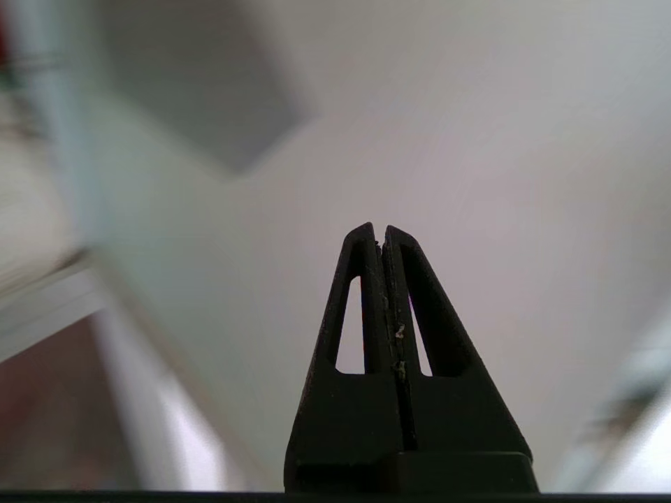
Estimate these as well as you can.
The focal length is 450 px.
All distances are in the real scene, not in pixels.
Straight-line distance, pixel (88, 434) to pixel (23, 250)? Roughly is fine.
Just about 35 cm.
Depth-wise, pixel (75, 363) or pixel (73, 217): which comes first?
Pixel (73, 217).
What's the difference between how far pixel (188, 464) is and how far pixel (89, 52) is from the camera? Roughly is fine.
I'd say 52 cm.
